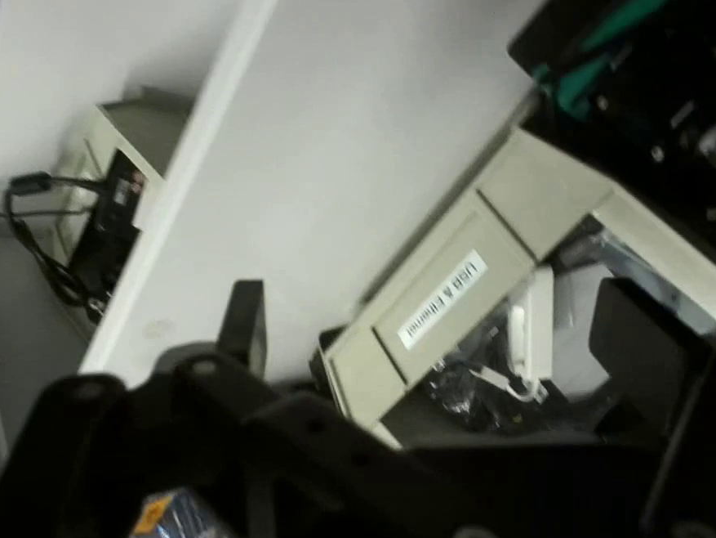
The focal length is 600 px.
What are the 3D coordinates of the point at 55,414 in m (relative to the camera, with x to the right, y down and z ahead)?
(-0.049, 0.024, 0.096)

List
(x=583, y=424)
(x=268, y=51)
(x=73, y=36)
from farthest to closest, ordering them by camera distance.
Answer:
(x=73, y=36) > (x=583, y=424) > (x=268, y=51)

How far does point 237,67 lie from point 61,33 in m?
0.359

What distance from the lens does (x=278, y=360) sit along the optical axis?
1.409 feet

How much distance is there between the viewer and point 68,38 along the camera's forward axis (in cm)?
51.4

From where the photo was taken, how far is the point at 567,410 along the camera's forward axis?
1.365 ft

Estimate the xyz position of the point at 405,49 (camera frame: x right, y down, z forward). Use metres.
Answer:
(0.022, -0.101, 0.275)

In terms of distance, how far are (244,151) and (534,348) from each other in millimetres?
223

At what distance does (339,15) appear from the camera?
244 mm

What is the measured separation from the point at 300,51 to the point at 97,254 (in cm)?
40.3

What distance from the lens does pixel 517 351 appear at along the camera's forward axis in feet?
1.276

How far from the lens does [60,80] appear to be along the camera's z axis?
538 mm

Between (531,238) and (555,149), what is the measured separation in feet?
0.143

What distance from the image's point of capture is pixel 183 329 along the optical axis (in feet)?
1.133

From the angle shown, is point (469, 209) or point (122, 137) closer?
point (469, 209)

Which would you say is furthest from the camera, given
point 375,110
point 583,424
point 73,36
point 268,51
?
point 73,36

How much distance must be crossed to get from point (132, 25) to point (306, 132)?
13.55 inches

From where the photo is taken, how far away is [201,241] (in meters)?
0.300

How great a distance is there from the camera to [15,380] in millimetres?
515

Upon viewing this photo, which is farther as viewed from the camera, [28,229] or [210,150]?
[28,229]

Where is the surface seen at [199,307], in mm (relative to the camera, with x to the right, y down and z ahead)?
(-90, 22, 338)

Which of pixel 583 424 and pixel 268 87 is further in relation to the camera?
pixel 583 424

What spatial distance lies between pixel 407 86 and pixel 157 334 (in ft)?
0.632
